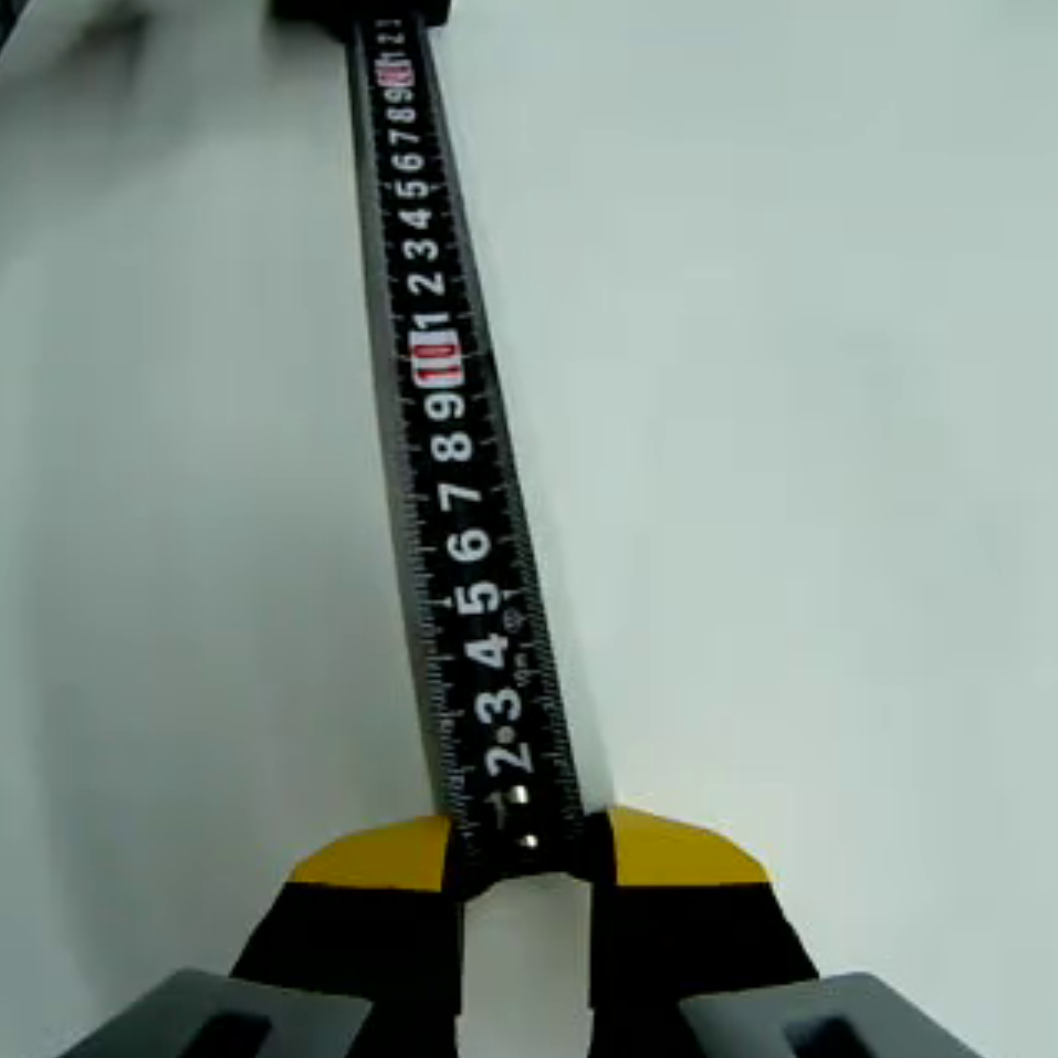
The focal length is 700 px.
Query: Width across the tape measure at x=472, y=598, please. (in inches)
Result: 0.9 inches
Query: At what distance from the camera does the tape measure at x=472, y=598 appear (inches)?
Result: 4.6 inches
